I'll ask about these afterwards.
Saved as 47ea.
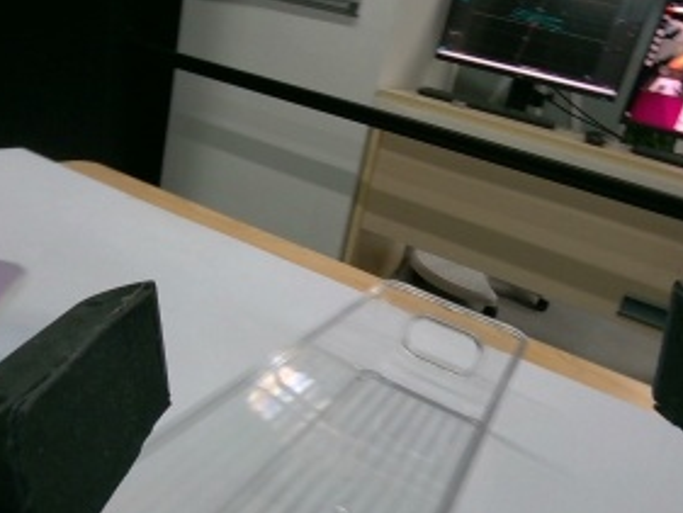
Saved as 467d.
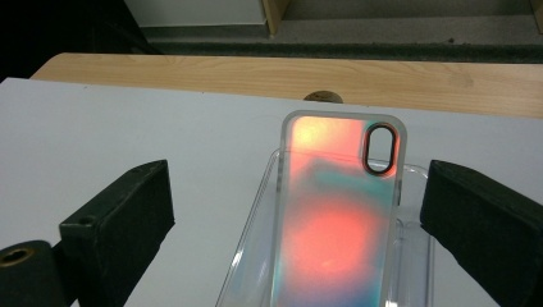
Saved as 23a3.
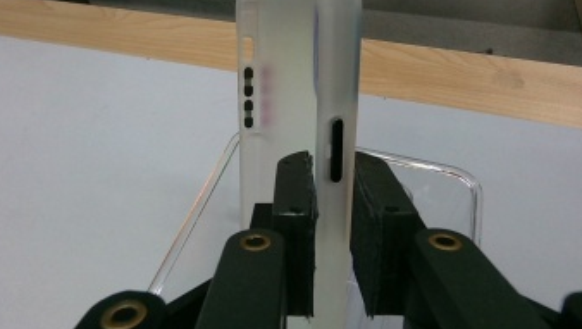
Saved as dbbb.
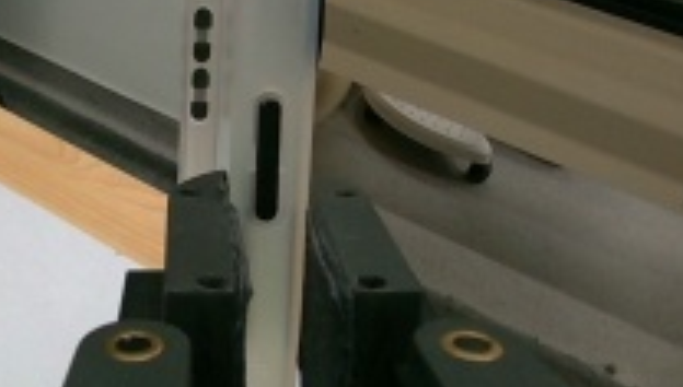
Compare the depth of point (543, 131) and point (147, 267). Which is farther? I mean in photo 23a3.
point (543, 131)
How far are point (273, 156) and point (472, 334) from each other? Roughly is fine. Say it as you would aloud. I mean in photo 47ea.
one thousand three hundred three millimetres
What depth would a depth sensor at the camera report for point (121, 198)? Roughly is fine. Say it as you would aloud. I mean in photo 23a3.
two hundred thirty-one millimetres
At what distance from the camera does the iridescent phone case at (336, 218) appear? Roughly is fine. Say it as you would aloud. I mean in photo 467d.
one hundred sixty-four millimetres
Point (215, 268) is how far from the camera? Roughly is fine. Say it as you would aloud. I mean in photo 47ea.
four hundred eighty-six millimetres
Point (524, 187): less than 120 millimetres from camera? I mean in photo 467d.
no
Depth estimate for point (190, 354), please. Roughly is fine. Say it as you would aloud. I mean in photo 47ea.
three hundred fifty-four millimetres
